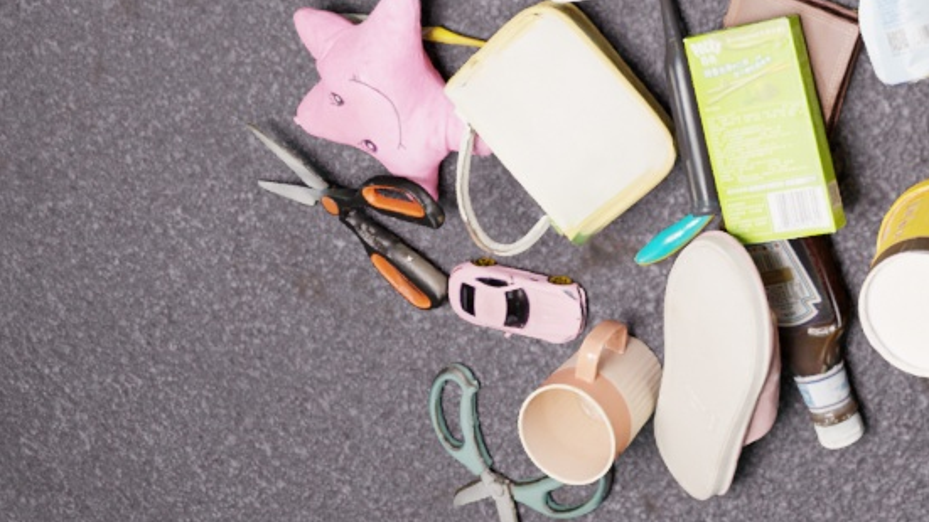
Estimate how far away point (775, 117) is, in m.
1.095
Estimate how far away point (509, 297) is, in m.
1.256
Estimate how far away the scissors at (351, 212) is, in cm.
129.5
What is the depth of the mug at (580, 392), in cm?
122.2
